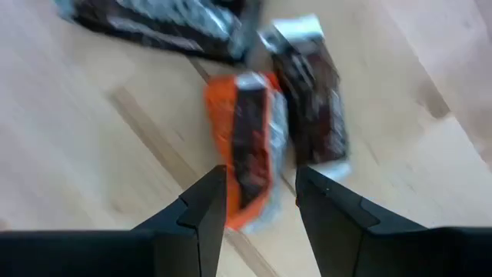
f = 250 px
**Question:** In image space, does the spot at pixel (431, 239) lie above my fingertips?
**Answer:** No.

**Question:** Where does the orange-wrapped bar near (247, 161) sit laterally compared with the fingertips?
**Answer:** Left 0.9 cm.

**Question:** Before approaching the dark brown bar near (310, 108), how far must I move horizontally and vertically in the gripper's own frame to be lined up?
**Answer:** Right 1.9 cm and up 2.9 cm.

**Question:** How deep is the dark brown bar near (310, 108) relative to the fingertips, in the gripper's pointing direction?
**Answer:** ~1.3 cm.

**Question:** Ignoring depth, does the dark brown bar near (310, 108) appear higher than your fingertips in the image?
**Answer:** Yes.

